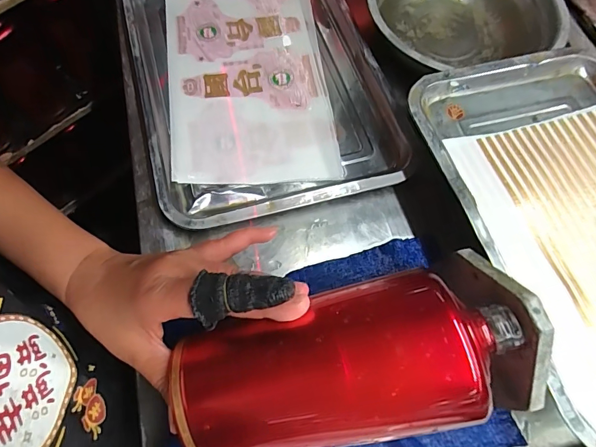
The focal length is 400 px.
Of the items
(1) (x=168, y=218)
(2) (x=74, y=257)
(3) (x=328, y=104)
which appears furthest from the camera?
(3) (x=328, y=104)

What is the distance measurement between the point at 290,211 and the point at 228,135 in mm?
103

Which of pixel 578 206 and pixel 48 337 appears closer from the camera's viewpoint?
pixel 48 337

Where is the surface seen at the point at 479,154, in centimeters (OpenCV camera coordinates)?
(15.5, -6.3, 37.2)

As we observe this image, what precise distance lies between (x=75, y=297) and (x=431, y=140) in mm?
304

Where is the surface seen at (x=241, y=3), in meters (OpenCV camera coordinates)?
(-0.071, -0.272, 0.461)

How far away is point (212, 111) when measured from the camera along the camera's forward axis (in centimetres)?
40.3

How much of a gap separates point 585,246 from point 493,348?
17.2 centimetres

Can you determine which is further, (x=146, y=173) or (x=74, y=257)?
(x=146, y=173)

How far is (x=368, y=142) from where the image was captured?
413mm

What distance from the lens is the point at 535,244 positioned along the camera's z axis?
0.356 m

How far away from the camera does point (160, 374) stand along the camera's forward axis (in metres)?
0.248

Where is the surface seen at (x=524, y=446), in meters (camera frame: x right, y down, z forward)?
(0.165, 0.165, 0.347)

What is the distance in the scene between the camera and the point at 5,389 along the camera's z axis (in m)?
0.217

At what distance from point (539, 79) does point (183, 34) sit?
1.220 ft

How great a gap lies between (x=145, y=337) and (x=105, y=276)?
48mm

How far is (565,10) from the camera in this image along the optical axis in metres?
0.447

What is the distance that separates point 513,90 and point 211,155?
0.952ft

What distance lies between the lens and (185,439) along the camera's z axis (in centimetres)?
23.0

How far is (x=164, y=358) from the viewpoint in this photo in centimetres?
25.1

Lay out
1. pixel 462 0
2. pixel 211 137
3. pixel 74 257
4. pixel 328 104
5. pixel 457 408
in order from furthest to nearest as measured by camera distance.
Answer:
pixel 462 0, pixel 328 104, pixel 211 137, pixel 74 257, pixel 457 408

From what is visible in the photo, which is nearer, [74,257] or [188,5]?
[74,257]

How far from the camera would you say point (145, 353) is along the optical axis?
251 mm
